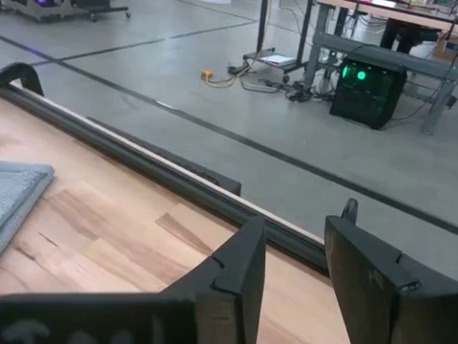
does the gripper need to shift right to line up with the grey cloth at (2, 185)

No

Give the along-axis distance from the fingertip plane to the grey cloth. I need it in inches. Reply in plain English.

Looks like 7.9 inches.

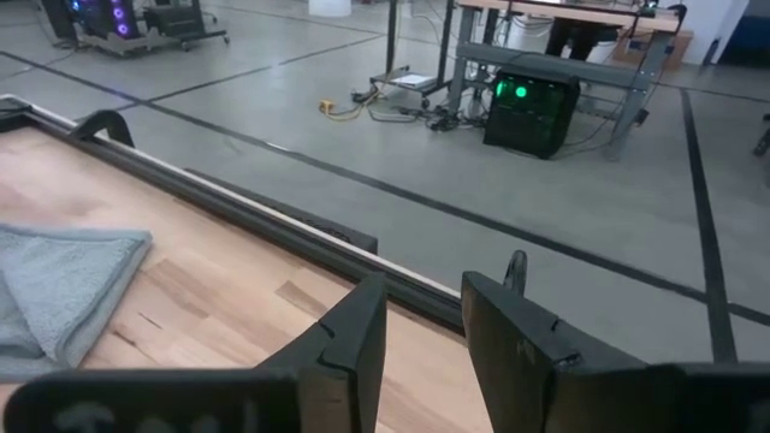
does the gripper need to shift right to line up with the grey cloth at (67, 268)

No

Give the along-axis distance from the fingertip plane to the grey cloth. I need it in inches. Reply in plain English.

Looks like 7.8 inches.

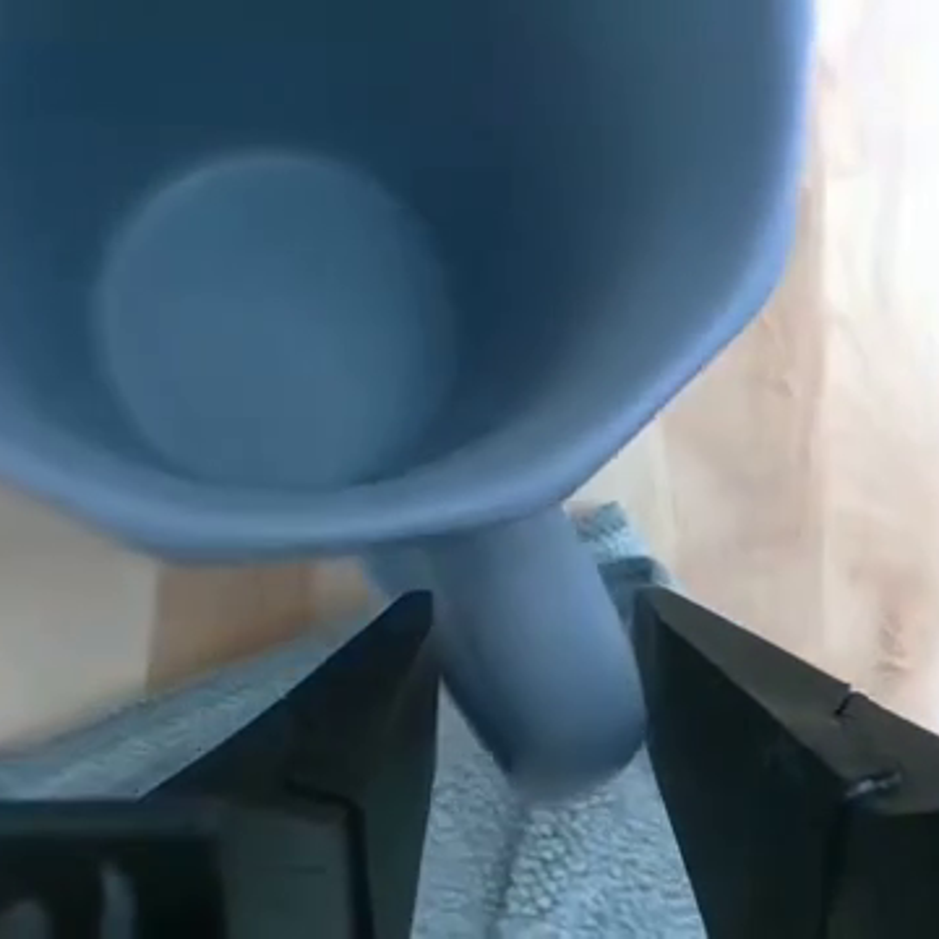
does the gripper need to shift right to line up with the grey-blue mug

No

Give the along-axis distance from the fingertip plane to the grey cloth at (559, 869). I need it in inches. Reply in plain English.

Looks like 0.5 inches.

